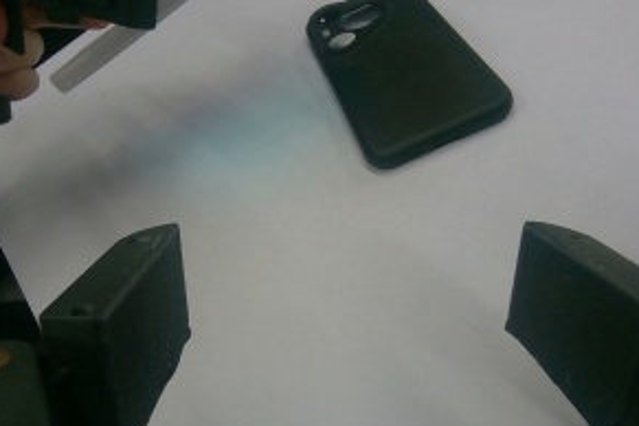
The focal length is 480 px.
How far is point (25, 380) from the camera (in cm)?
6.5
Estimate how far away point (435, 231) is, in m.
0.21
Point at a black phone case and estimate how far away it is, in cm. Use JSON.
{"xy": [420, 93], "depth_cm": 25.2}
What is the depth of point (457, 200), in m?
0.22
